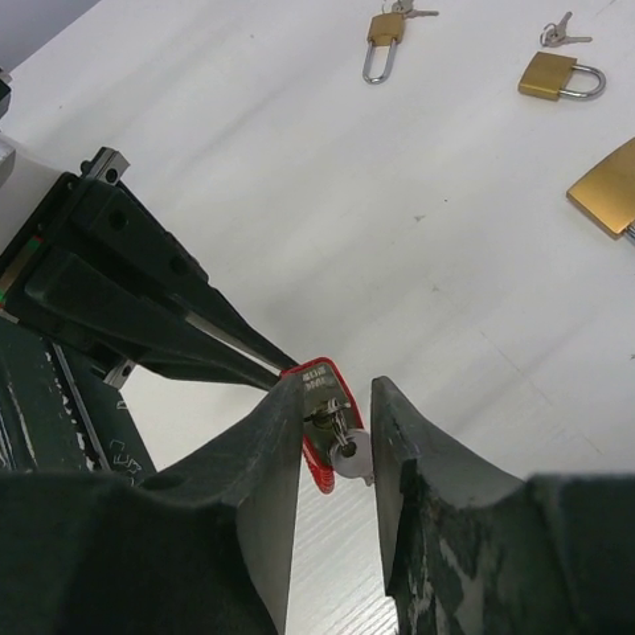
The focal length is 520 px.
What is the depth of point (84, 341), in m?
0.227
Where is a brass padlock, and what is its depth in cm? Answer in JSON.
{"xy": [548, 73], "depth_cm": 39.1}
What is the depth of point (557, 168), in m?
0.369
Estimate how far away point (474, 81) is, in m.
0.423
